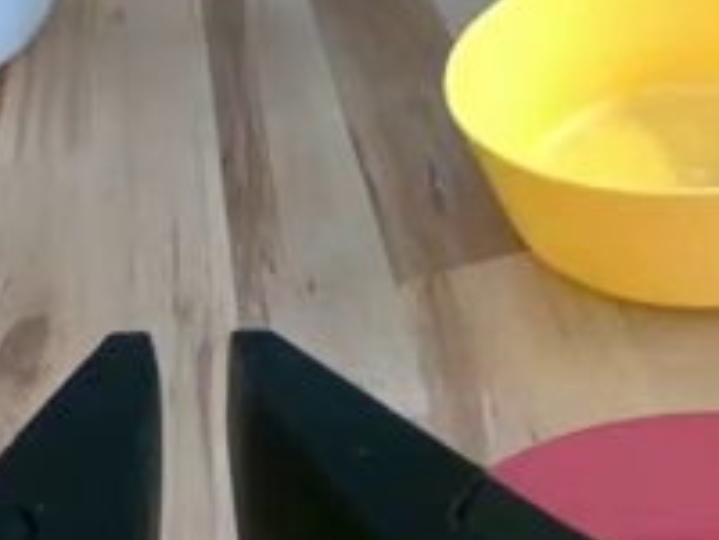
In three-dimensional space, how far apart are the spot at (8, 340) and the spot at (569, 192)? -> approx. 17.1 centimetres
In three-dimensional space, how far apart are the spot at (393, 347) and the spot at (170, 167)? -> approx. 12.8 centimetres
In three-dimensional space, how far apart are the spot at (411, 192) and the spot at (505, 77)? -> approx. 4.5 centimetres
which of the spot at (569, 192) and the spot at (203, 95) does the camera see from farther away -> the spot at (203, 95)
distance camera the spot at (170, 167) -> approx. 40.5 centimetres
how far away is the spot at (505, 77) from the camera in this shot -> approx. 34.8 centimetres
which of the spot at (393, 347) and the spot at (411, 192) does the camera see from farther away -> the spot at (411, 192)
